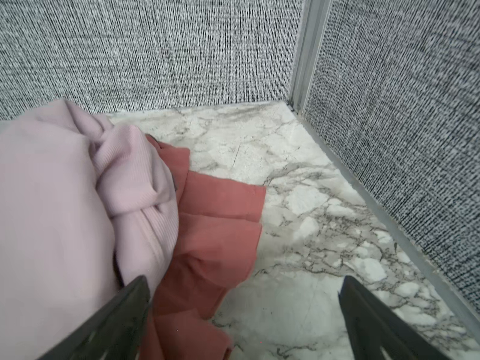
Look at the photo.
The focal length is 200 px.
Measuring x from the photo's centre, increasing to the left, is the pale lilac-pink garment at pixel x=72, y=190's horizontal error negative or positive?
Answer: positive
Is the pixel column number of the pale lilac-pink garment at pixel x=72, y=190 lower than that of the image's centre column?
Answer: yes
